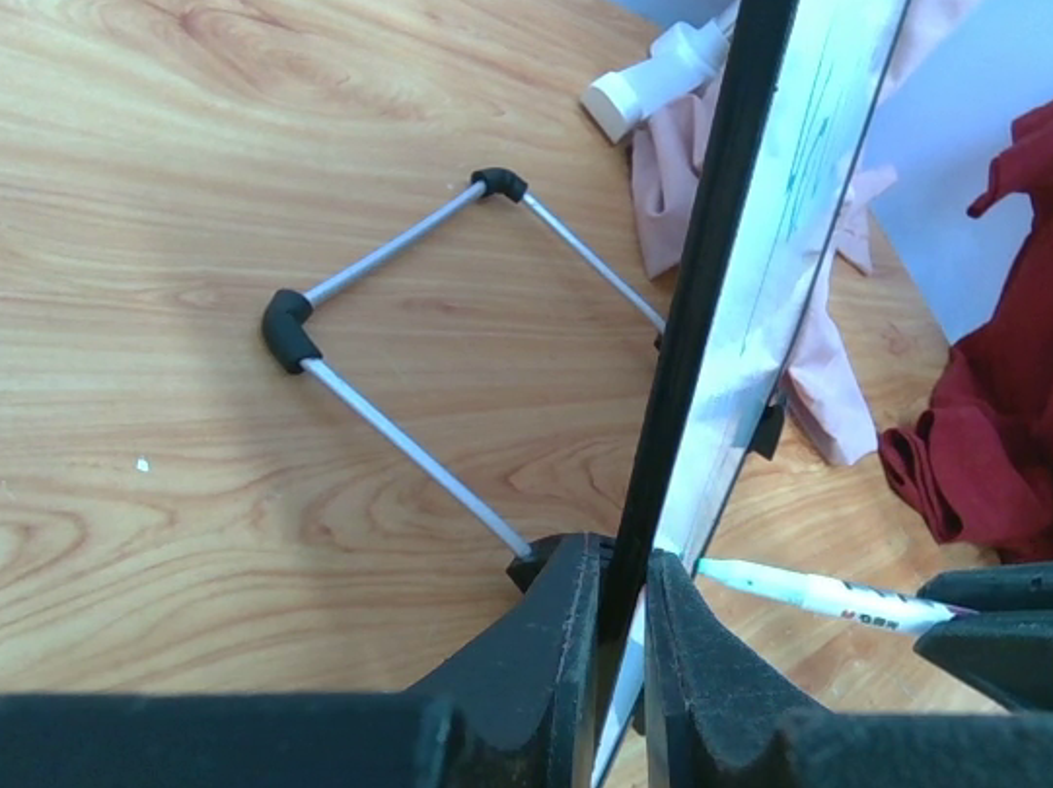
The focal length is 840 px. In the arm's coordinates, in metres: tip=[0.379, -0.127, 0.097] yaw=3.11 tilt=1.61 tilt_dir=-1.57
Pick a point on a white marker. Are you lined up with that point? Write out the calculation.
White marker: pixel (832, 596)
Spot straight below the gripper: (621, 562)
Gap right in the image ≈ 0.083 m
Gap up in the image ≈ 0.038 m (as if seen from straight overhead; perspective puts the point's pixel below the landing spot)
Image right, in the arm's axes = (cos(yaw), sin(yaw)) = (cos(3.11), sin(3.11)) = (-1.000, 0.032)
Image up, in the arm's axes = (-sin(yaw), cos(yaw)) = (-0.032, -1.000)
Move = gap right · image right + gap up · image up = 0.083 · (-1.000, 0.032) + 0.038 · (-0.032, -1.000) = (-0.084, -0.035) m
Target = tip + move = (0.379, -0.127) + (-0.084, -0.035) = (0.295, -0.162) m
Distance to move = √((-0.084)² + (-0.035)²) = 0.091 m
Lined up (within 0.02 m)? 0.091 ≥ 0.02, so no
